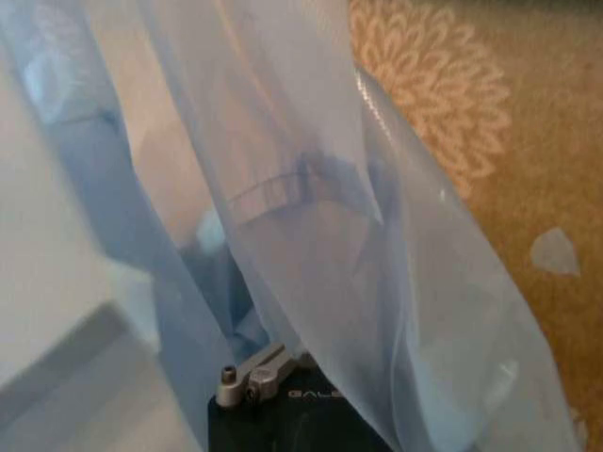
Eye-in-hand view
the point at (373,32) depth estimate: 0.63m.
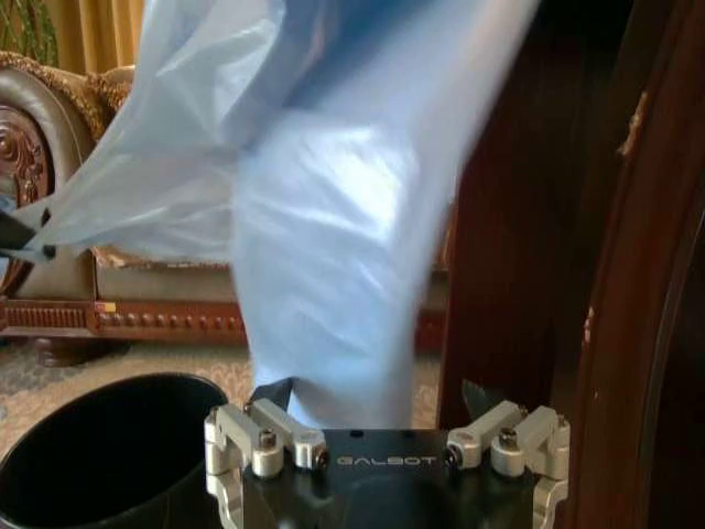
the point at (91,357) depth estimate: 1.06m.
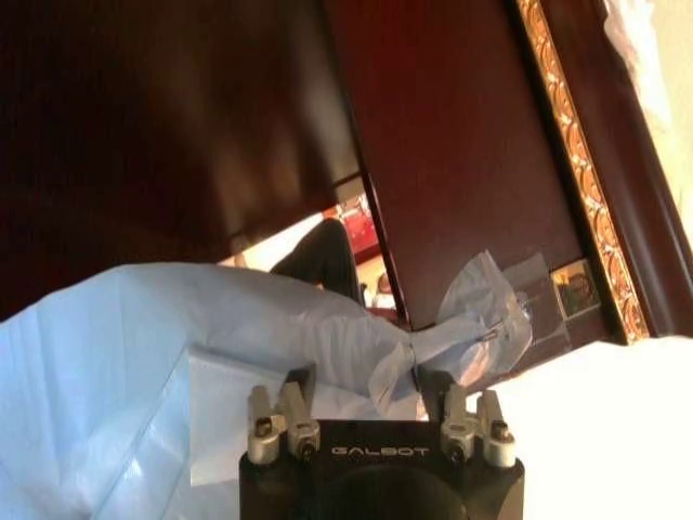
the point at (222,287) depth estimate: 0.23m.
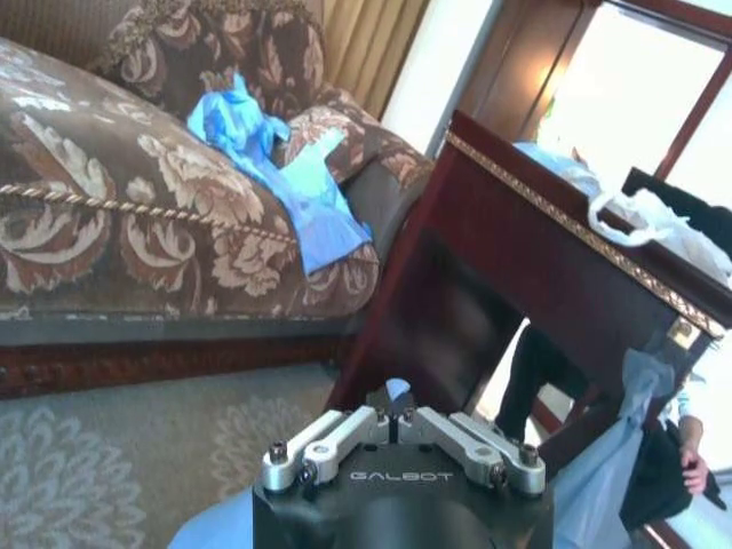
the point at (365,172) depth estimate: 1.41m.
